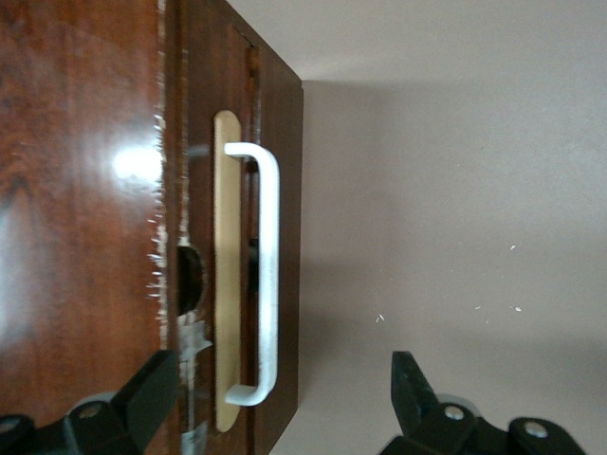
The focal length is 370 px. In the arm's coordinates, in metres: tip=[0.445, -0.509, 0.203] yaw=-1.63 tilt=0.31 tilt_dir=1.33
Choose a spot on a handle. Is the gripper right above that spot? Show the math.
Handle: pixel (266, 275)
Where the gripper would land: (361, 286)
Offset right in the picture ≈ -0.031 m
Offset up in the picture ≈ 0.034 m
Picture right, in the arm's axes = (cos(yaw), sin(yaw)) = (cos(-1.63), sin(-1.63)) = (-0.059, -0.998)
Picture up, in the arm's axes = (-sin(yaw), cos(yaw)) = (0.998, -0.059)
Move = offset right × picture right + offset up × picture up = -0.031 × (-0.059, -0.998) + 0.034 × (0.998, -0.059) = (0.036, 0.029) m
Target = tip + move = (0.445, -0.509) + (0.036, 0.029) = (0.481, -0.480) m
Distance to move = √(0.036² + 0.029²) = 0.046 m
Lined up (within 0.02 m)? 0.046 ≥ 0.02, so no
